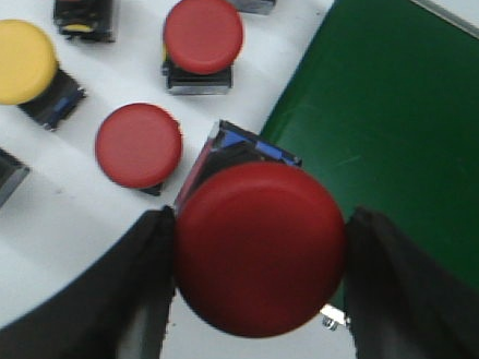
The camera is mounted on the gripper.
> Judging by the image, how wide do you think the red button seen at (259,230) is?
about 1.5 in
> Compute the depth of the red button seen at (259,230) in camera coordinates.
about 4.5 in
